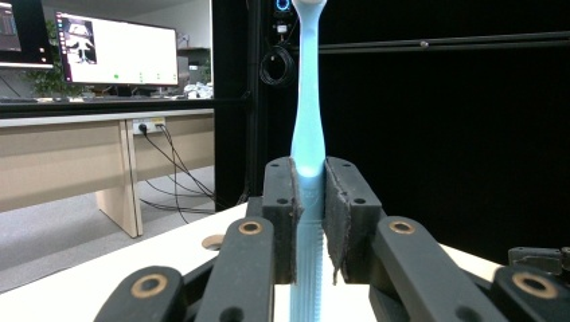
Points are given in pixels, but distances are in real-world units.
Q1. Let me check the distance from the spot at pixel 264,58 to the spot at pixel 515,192.
A1. About 109 cm.

Q2. camera to the spot at pixel 515,192 distance pls
A2. About 89 cm.

Q3. From the camera, how far is the spot at pixel 12,144?
A3. About 122 cm.

Q4. distance from camera to the spot at pixel 264,58?
A4. About 135 cm.

Q5. Who's farther from the camera here, the spot at pixel 264,44 or the spot at pixel 562,176?
A5. The spot at pixel 264,44.

Q6. The spot at pixel 188,179 and the spot at pixel 123,129: which one is nearer to the camera?
A6. The spot at pixel 123,129.

Q7. how far away is the spot at pixel 264,44 from the spot at pixel 12,144
A7. About 116 cm.

